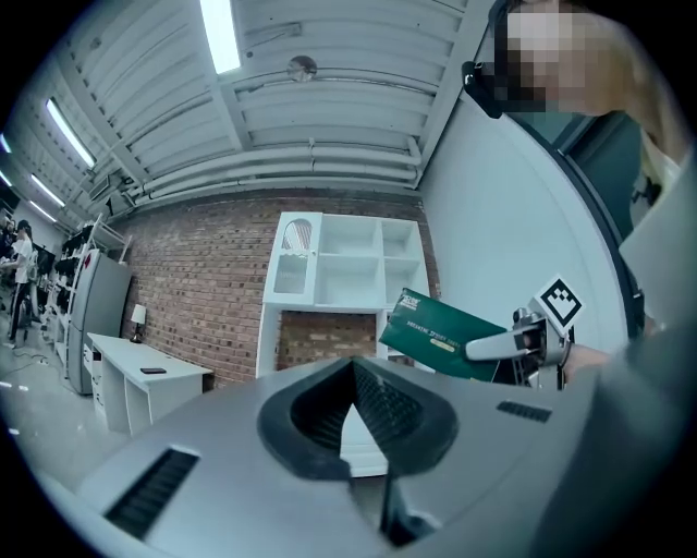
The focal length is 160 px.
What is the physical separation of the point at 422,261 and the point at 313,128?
1.656m

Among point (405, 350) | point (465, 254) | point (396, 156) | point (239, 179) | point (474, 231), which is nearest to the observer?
point (405, 350)

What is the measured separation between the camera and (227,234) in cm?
137.7

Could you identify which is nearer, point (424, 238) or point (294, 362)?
point (294, 362)

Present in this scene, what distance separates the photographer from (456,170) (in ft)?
3.504

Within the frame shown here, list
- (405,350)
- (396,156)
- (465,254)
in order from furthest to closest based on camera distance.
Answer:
1. (396,156)
2. (465,254)
3. (405,350)

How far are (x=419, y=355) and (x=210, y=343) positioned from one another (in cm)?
157.2

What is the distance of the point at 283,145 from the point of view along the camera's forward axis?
141.7 centimetres

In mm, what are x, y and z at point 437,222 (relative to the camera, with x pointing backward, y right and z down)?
(-1422, 831, -534)

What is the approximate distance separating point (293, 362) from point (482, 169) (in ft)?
6.169

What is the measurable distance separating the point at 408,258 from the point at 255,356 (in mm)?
1318

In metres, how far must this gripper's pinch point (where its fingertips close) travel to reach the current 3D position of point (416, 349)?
0.123

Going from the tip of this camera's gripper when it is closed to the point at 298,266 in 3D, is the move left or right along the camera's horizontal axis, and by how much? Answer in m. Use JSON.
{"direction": "left", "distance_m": 0.323}

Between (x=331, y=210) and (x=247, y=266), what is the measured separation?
935 mm

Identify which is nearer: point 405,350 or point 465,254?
point 405,350

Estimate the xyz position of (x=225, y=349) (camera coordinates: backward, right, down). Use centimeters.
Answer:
(-105.9, -98.4, 56.1)

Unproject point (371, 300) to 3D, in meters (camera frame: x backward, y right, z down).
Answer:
(-1.197, 0.159, 0.160)

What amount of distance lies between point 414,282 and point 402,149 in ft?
4.917

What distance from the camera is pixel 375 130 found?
1.312 m

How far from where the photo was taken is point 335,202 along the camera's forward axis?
1587 mm

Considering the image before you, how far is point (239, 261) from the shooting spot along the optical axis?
51.02 inches

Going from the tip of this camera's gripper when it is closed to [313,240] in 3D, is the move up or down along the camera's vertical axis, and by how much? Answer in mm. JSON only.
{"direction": "up", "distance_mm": 303}

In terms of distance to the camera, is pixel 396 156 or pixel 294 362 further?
pixel 396 156

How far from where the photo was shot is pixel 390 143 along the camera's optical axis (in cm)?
143.9

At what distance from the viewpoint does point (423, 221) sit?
1.597m

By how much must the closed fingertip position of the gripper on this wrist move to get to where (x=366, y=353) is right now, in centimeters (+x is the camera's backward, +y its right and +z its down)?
(-102.3, 10.9, 49.5)

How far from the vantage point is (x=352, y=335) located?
1167mm
